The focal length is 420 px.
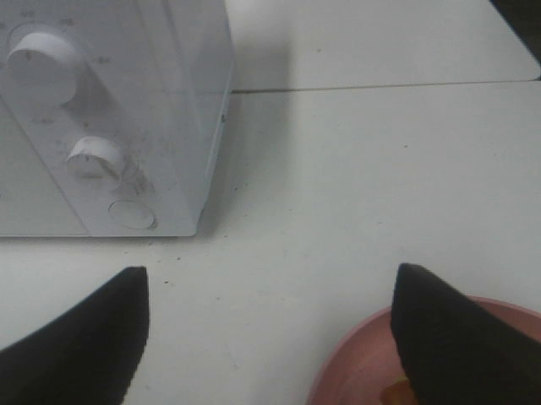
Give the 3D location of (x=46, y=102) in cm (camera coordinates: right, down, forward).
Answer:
(-12.8, -4.8, 24.3)

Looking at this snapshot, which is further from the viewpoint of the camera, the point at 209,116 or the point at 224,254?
the point at 209,116

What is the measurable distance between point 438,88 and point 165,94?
376mm

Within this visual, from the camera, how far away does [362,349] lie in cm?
27.5

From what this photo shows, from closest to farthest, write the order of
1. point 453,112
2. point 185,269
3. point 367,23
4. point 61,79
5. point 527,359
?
point 527,359, point 61,79, point 185,269, point 453,112, point 367,23

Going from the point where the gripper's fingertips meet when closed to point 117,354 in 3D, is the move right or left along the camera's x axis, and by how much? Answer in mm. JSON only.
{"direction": "left", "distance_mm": 35}

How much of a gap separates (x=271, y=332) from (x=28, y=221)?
0.721ft

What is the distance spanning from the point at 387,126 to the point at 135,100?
0.307 m

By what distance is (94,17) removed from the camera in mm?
223

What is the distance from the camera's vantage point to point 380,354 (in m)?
0.279

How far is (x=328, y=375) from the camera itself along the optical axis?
0.258 metres

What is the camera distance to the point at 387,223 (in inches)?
14.81

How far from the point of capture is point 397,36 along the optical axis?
0.628 m

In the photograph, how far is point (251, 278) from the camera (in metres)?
0.342

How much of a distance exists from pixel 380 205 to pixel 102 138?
245 mm

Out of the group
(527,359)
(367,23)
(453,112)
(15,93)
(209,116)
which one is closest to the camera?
(527,359)

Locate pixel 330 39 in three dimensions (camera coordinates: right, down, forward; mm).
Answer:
(90, -221, 635)

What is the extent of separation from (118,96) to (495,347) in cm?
23.8

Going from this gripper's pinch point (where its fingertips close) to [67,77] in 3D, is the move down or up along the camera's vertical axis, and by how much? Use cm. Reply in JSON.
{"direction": "up", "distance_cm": 9.0}

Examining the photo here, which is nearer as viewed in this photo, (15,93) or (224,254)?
(15,93)

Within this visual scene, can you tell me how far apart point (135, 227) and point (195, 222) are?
49 mm

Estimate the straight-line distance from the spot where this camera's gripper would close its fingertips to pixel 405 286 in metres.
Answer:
0.037

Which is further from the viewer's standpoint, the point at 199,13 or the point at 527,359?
the point at 199,13

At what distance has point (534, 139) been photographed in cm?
44.9

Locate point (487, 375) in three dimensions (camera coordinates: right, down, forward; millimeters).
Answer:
(38, 34, 75)

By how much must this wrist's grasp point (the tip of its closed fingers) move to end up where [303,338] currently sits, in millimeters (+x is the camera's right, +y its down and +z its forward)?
(23, 78, 182)

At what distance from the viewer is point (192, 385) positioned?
0.935 ft
